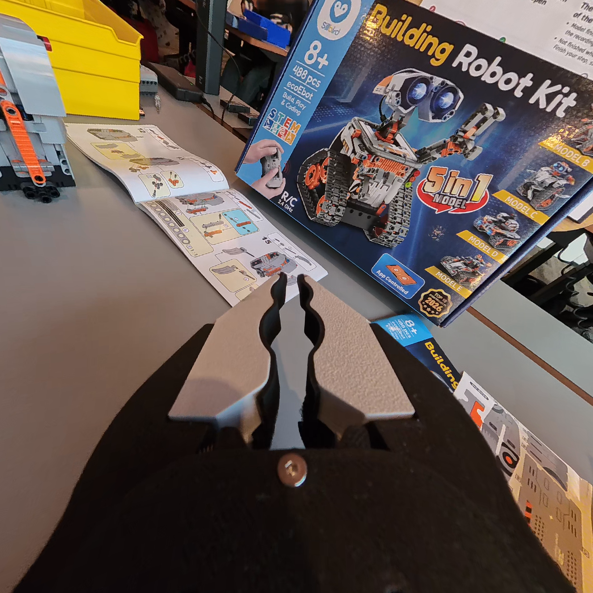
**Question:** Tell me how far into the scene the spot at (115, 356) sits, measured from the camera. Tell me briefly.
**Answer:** About 6.5 inches.

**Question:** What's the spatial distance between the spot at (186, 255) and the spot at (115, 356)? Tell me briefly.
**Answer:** Somewhere around 4.3 inches.

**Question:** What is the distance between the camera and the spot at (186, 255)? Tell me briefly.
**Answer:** Around 9.4 inches.

